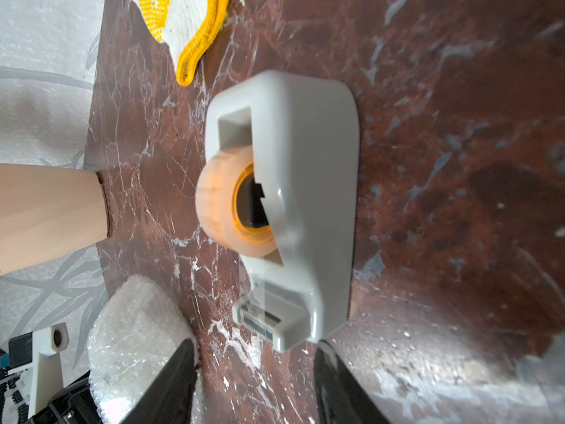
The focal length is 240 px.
Q1. Distance of the spot at (239, 133) from the lens in centimeters? Digits only.
A1. 10.7

Q2. Tell me if the grey tape dispenser at (289, 205) is farther away than the spot at (173, 237).
A2. No

Q3. Depth-wise, the spot at (169, 235) or the spot at (461, 240): which comes first?
A3. spot at (461, 240)

Q4. Tell me how far into the scene the spot at (326, 406) sits, measured from the camera. Report lengths in centimeters. Digits only.
A4. 8.3

